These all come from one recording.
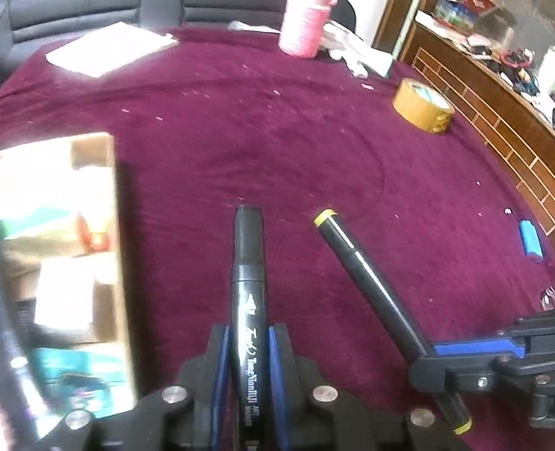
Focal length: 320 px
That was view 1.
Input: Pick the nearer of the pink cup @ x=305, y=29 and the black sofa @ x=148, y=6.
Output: pink cup
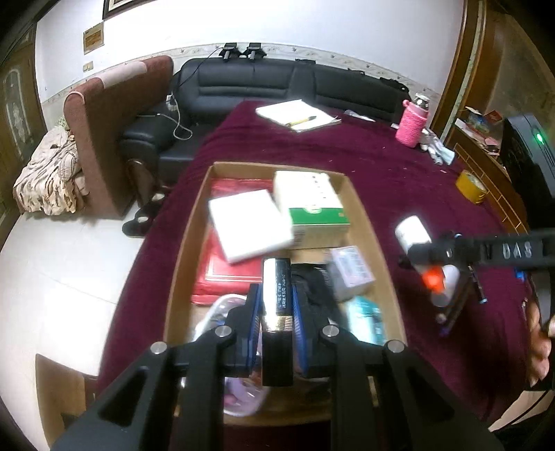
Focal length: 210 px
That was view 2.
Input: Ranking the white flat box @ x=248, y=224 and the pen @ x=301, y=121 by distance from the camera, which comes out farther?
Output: pen
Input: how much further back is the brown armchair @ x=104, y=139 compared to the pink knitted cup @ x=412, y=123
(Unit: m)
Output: 0.286
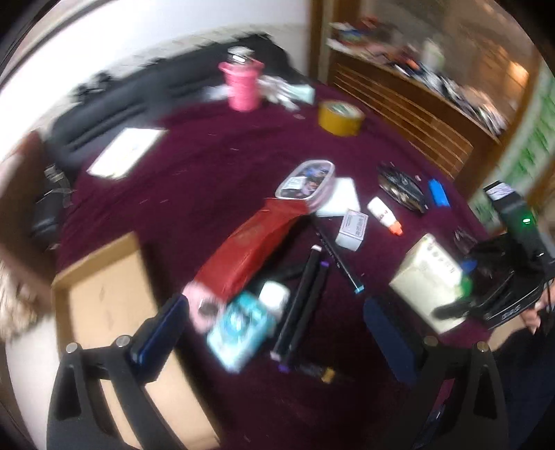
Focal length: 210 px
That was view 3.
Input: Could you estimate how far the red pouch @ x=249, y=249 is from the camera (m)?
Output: 0.248
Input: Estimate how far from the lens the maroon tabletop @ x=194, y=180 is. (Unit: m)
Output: 0.378
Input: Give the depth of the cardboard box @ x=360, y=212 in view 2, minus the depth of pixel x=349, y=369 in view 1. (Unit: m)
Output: 0.055
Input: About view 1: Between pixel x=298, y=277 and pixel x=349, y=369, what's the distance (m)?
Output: 0.082
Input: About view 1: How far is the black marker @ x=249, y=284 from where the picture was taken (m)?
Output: 0.118
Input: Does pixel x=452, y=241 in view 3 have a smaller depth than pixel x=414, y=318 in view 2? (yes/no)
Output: No.
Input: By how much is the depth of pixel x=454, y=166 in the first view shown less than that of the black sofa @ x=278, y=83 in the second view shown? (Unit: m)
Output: 0.723
